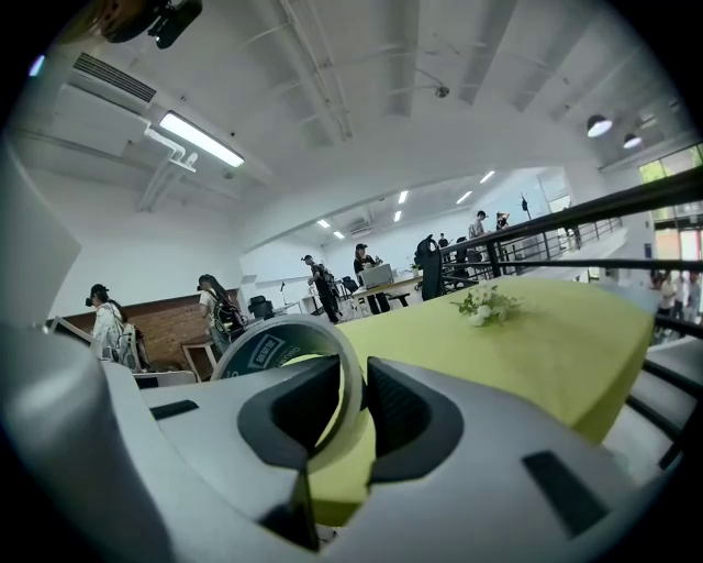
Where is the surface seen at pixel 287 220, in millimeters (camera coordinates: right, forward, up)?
(-1182, 2827, 1047)

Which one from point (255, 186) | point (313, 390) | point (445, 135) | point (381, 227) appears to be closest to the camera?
point (313, 390)

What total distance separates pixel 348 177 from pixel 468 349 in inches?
115.53

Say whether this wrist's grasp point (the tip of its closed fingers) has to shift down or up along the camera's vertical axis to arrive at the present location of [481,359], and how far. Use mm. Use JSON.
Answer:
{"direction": "down", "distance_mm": 113}

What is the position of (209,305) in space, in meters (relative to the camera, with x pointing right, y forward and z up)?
(-1.690, 1.600, -0.320)

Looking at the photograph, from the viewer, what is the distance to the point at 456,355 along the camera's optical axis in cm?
32.0

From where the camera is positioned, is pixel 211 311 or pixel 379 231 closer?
pixel 211 311

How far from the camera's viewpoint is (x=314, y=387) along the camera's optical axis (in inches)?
2.69

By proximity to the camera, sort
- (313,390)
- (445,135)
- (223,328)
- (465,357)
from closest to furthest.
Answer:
(313,390) → (465,357) → (223,328) → (445,135)

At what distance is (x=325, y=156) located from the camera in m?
2.60

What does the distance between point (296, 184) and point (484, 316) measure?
3309 mm

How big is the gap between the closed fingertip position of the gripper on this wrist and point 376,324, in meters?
0.64

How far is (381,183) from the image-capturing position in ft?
8.12

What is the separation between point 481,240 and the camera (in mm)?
1070

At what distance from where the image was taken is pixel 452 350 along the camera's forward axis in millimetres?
346

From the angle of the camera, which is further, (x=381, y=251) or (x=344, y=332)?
(x=381, y=251)

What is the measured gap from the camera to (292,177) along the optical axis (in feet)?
9.03

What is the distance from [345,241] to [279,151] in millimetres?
3802

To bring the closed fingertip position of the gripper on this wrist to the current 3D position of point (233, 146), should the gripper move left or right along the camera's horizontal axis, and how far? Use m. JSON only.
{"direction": "left", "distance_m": 1.750}

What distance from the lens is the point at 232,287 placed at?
2835mm

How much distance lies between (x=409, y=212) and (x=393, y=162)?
3.14 meters

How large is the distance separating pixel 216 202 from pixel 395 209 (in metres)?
5.22

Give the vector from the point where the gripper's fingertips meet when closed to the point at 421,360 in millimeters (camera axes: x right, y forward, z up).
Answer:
(172, 251, -143)

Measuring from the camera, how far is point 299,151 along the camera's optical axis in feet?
8.14

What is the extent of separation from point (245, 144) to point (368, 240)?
14.940 ft

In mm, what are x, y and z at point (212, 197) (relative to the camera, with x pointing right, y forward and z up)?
(-2701, 2469, 1561)

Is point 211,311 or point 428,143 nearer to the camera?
point 211,311
